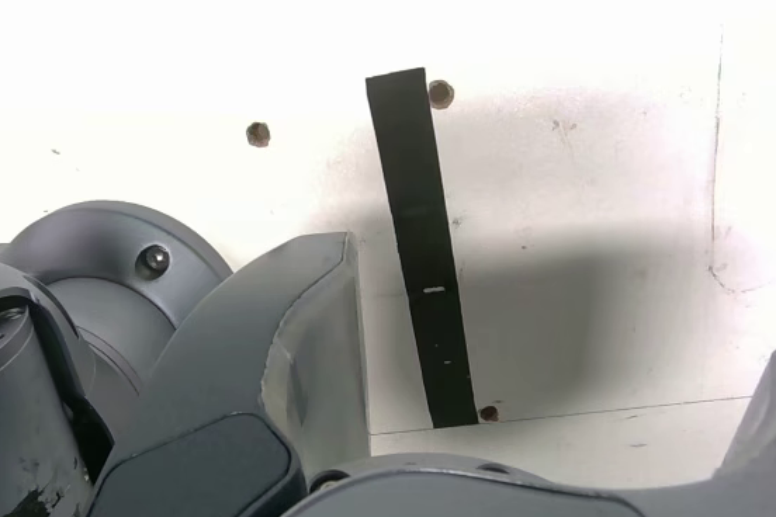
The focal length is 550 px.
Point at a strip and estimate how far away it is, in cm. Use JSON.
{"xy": [425, 253], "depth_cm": 20.8}
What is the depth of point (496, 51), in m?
0.175
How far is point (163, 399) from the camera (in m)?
0.079
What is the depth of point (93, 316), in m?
0.178
